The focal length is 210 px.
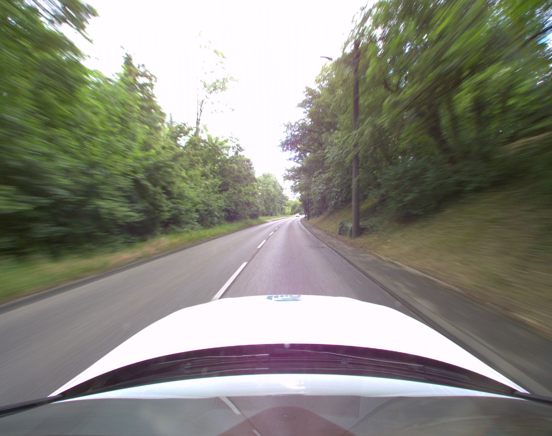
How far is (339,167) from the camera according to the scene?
15.7 meters

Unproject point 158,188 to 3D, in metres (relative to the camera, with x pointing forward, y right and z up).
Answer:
(9.81, -5.32, 1.32)

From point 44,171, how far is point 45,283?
259cm

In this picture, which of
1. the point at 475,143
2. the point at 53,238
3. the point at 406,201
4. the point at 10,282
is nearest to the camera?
the point at 10,282

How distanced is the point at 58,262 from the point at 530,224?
10.8 m

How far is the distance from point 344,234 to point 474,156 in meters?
7.06

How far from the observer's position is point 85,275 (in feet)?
17.3

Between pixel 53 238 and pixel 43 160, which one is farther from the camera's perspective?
pixel 53 238

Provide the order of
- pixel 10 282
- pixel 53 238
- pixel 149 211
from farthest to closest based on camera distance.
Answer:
pixel 149 211, pixel 53 238, pixel 10 282

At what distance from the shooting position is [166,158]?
8.67m

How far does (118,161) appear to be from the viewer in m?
6.96

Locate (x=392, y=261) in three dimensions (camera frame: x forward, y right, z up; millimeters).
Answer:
(6191, 3425, -1259)

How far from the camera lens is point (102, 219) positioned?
28.0 feet

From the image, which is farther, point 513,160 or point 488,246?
point 513,160

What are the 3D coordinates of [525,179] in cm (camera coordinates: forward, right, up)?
(588, 710, 107)

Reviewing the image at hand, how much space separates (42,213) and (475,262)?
10449 millimetres

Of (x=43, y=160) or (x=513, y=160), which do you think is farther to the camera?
(x=513, y=160)

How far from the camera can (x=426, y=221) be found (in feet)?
24.8

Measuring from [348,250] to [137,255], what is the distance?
7.73 m

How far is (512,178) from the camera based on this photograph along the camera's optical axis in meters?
6.43

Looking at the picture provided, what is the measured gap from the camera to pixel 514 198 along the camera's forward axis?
5.36 m

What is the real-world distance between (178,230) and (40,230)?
6510 millimetres

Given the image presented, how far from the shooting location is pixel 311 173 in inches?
1042
